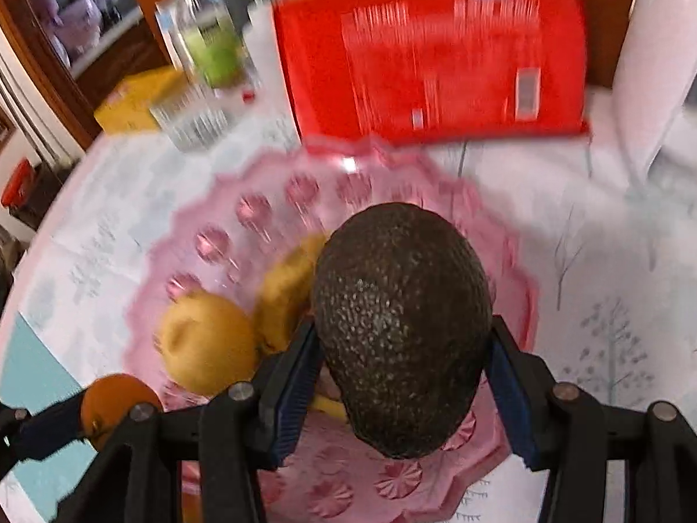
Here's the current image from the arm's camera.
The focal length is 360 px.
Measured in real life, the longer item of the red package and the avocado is the red package.
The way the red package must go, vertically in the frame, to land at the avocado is down.
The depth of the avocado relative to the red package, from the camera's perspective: closer.
